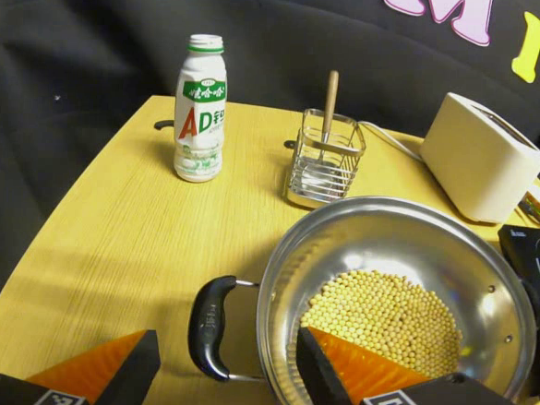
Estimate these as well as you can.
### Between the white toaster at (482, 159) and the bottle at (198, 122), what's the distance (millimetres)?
The real-world distance between the white toaster at (482, 159) and the bottle at (198, 122) is approximately 426 mm.

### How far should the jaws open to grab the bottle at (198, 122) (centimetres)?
Measured across, the bottle at (198, 122) comes to 5.6 cm.

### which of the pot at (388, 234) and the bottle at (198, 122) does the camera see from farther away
Of the pair the pot at (388, 234) and the bottle at (198, 122), the one farther out is the bottle.

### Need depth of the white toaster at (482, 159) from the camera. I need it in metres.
The depth of the white toaster at (482, 159) is 0.341 m.

